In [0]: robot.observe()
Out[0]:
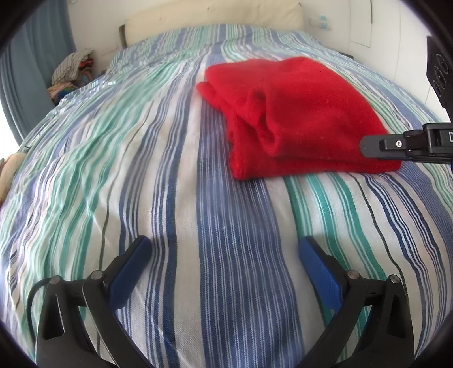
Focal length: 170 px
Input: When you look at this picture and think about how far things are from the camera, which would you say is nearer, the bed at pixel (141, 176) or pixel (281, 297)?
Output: pixel (281, 297)
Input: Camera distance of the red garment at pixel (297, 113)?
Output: about 11.3 centimetres
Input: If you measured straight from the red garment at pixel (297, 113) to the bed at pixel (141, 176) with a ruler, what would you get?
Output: about 12.8 centimetres
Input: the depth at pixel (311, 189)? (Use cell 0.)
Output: about 11.1 centimetres
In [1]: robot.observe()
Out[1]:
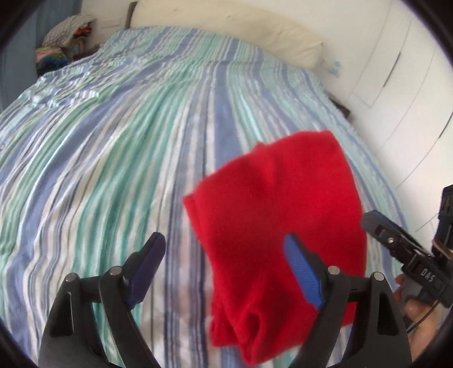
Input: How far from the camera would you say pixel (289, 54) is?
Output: about 100.7 centimetres
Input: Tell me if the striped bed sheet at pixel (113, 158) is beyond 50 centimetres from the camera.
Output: no
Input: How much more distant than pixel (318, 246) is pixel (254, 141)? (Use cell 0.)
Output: about 4.2 centimetres
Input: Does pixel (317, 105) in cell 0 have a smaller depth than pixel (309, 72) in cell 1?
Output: yes
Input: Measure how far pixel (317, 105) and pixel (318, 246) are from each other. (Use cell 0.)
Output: about 11.3 centimetres
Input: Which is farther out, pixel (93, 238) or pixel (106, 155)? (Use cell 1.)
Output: pixel (106, 155)
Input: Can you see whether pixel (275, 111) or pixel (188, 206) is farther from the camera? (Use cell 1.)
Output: pixel (275, 111)
